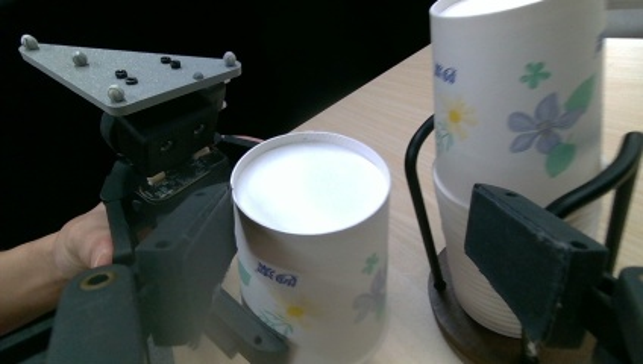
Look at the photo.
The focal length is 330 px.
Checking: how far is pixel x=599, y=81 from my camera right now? approximately 4.6 inches
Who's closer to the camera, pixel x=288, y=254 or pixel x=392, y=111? pixel x=288, y=254
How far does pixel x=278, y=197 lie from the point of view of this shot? approximately 4.1 inches
